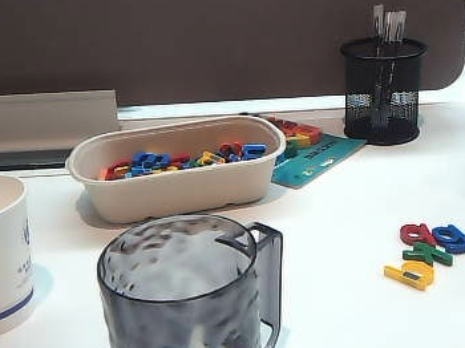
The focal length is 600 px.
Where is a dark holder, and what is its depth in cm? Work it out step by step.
Pixel: (381, 71)
Edge pixels: (383, 41), (383, 144)
Size in pixels = 144 − 41 = 103 px
True size ≈ 11.3 cm
Distance from the camera = focal length × true size ÷ size in pixels = 600 × 11.3 ÷ 103 = 65.8 cm
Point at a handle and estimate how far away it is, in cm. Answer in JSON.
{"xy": [269, 243], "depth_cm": 32.7}
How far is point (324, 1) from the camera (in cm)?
69.8
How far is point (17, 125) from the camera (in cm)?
69.6
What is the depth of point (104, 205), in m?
0.494
